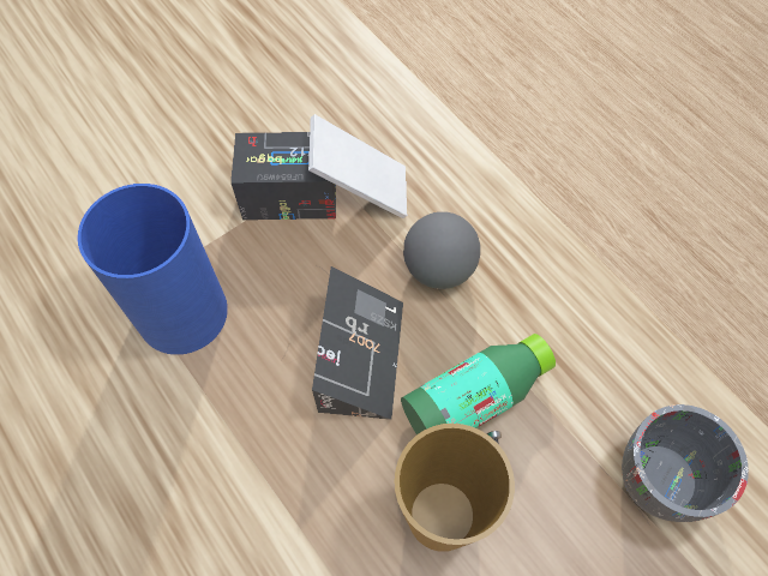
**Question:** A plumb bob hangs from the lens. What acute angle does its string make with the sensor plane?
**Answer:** 63 deg.

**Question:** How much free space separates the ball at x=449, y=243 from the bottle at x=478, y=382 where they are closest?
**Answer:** 5.8 centimeters.

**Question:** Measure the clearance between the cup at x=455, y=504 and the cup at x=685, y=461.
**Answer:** 9.5 centimeters.

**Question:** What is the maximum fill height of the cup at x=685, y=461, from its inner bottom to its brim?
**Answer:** 5.8 centimeters.

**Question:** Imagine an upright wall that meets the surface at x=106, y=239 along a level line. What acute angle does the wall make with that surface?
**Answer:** 0 deg.

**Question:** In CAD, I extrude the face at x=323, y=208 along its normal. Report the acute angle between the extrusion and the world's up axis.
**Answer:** 90 deg.

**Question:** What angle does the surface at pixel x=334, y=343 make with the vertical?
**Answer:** 47 deg.

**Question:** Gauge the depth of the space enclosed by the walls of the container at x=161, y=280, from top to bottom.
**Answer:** 12.3 centimeters.

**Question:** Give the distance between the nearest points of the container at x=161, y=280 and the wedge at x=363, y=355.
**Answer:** 8.6 centimeters.

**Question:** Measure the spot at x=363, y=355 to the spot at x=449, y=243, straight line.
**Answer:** 10.9 centimeters.

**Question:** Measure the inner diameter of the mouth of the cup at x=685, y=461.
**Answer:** 6.6 centimeters.

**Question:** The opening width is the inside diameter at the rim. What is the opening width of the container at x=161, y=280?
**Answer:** 6.9 centimeters.

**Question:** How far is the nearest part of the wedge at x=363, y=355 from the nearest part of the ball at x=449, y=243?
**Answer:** 2.3 centimeters.

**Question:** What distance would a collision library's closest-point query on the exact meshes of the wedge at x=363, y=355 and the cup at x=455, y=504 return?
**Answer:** 5.5 centimeters.

